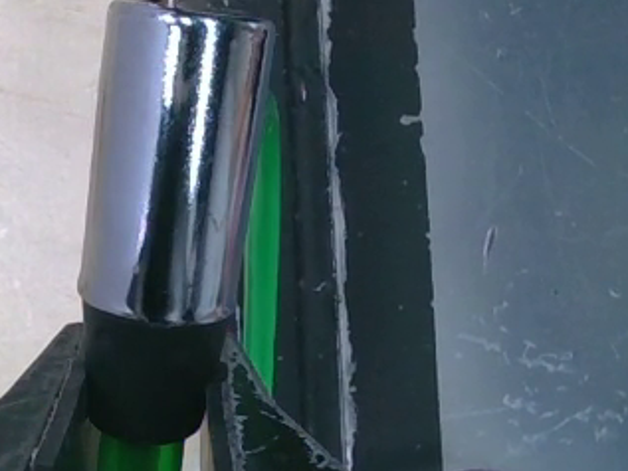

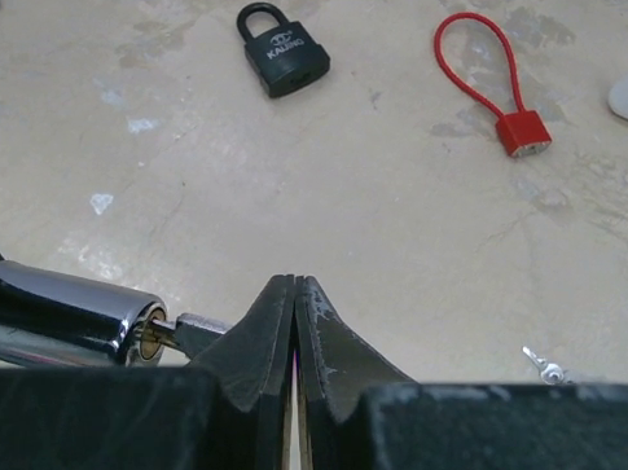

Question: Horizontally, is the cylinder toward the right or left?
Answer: Left

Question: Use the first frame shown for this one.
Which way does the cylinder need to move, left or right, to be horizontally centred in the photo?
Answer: Right

